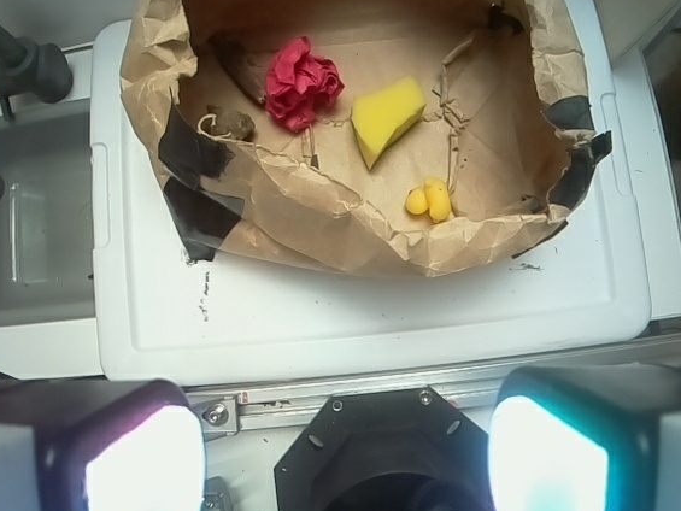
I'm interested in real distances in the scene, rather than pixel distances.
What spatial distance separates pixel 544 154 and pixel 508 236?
102mm

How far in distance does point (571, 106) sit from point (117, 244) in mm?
326

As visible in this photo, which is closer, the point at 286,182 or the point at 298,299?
the point at 286,182

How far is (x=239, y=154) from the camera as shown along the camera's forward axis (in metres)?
0.19

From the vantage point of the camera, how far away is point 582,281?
0.983 feet

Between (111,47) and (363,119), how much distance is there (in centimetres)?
23.5

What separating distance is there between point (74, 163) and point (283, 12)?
22.7cm

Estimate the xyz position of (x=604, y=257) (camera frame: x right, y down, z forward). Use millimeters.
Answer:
(204, 1, 300)

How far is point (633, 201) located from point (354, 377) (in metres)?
0.26

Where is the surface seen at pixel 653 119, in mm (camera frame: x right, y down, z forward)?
(255, -111, 306)

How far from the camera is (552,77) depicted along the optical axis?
0.655 ft

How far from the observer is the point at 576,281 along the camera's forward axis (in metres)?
0.30

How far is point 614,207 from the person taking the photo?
30.1 centimetres

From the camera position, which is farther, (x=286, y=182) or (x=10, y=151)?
(x=10, y=151)

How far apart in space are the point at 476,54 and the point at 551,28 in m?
0.11

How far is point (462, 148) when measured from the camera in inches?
11.88

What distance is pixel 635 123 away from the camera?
305 millimetres

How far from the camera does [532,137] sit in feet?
0.90

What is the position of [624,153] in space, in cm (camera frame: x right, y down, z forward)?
(22.4, -8.1, 30.3)

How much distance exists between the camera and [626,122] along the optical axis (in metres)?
0.31

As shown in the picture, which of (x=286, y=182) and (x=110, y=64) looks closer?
(x=286, y=182)
